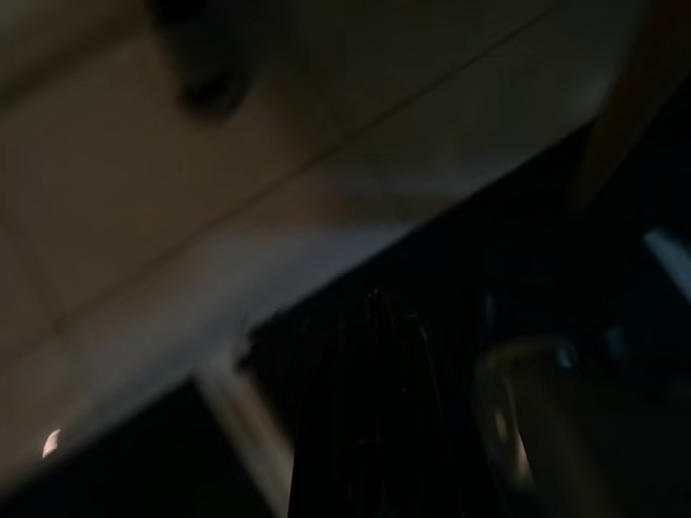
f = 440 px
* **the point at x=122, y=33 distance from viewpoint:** 844 millimeters
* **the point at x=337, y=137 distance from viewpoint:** 692 millimeters
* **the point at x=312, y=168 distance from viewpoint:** 684 millimeters
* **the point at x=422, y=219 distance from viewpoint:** 647 millimeters
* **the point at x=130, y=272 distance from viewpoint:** 700 millimeters
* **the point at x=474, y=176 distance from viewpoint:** 645 millimeters
